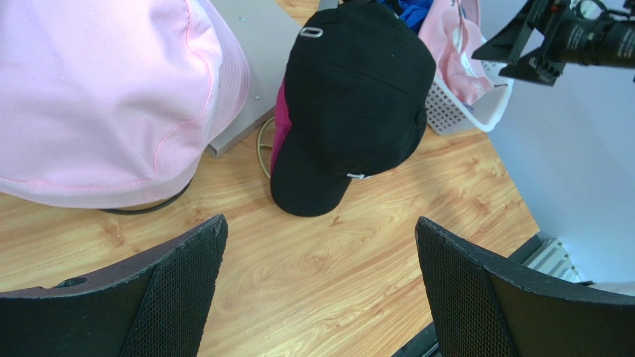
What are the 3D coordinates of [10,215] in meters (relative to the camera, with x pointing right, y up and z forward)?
(-0.305, -0.033, 0.311)

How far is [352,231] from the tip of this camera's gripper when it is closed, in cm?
35.3

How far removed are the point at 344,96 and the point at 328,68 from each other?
28mm

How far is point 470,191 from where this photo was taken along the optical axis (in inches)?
26.24

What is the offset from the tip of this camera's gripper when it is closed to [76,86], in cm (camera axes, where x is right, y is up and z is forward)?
(-12.8, 6.9, 1.8)

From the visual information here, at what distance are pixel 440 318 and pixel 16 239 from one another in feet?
1.273

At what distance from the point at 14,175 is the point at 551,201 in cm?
90.1

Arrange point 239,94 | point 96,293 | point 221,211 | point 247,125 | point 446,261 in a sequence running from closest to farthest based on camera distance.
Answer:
point 96,293, point 446,261, point 239,94, point 221,211, point 247,125

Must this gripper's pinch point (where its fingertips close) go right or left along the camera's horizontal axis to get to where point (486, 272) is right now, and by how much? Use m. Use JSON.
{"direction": "right", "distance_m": 0.044}

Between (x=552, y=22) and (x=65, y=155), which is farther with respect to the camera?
(x=552, y=22)

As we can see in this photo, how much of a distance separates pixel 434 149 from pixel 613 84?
34.4 cm

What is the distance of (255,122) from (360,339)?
1.102 ft

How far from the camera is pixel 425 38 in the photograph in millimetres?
597

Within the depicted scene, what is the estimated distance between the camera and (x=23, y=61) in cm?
15.7

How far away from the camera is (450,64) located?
63.4cm

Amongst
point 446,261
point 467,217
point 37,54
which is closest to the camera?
point 446,261

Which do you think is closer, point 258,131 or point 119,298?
point 119,298

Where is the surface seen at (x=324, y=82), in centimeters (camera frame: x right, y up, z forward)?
(0.2, 9.0, 29.0)

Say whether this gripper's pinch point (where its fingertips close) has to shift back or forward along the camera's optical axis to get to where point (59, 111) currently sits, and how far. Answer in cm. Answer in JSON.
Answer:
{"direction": "forward", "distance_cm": 1.9}

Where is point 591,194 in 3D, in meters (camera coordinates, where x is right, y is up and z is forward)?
(0.571, -0.027, 0.676)

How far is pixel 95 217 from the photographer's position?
1.126 ft

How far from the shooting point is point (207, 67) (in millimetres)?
228

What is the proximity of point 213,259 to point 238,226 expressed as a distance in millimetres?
294

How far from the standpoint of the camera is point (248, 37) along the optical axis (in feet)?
1.712

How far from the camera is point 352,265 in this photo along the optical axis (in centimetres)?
47.3

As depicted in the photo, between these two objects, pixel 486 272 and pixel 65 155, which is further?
pixel 65 155

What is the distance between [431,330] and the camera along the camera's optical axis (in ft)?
1.678
